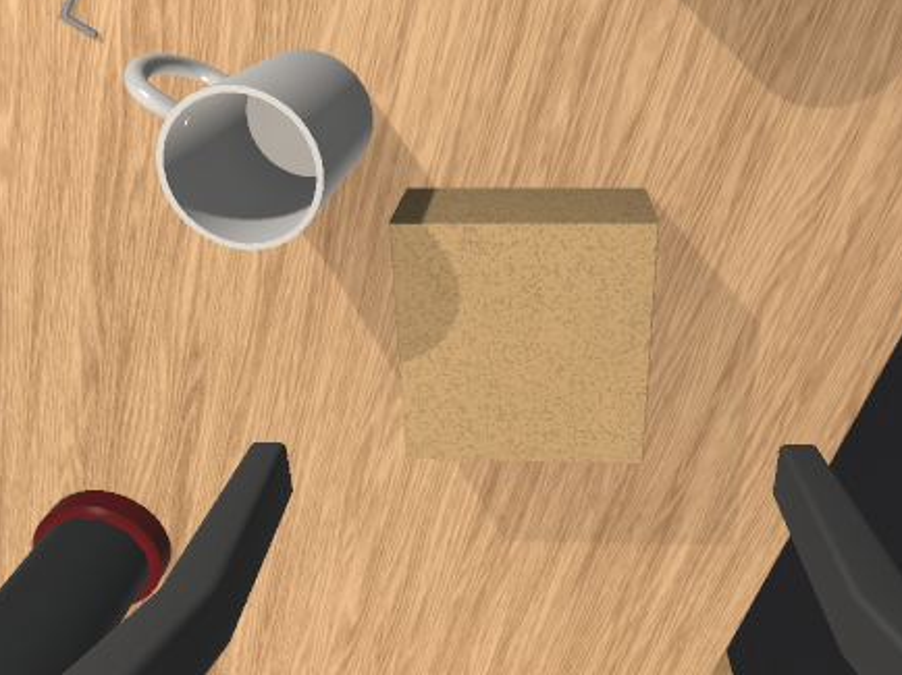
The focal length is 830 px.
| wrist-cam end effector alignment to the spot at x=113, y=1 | 22.0 centimetres to the left; 3.2 centimetres up |
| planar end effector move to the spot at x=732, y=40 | 10.6 centimetres to the right; 1.4 centimetres up |
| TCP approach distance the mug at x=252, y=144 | 34.9 centimetres |
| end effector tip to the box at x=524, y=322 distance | 31.8 centimetres |
